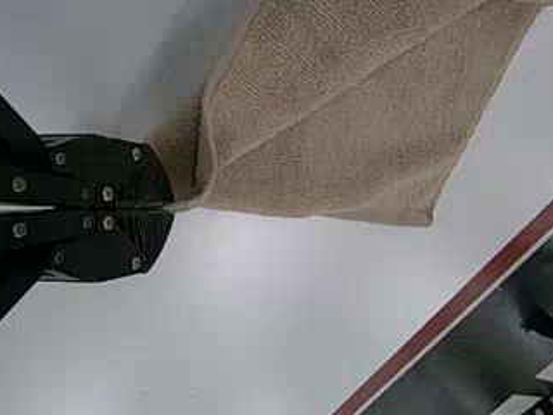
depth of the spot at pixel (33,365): 282 mm
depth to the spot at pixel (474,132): 317 mm
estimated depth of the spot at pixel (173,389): 367 mm
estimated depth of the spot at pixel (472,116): 296 mm
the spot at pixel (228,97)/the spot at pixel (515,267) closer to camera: the spot at pixel (228,97)
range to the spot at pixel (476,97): 288 mm
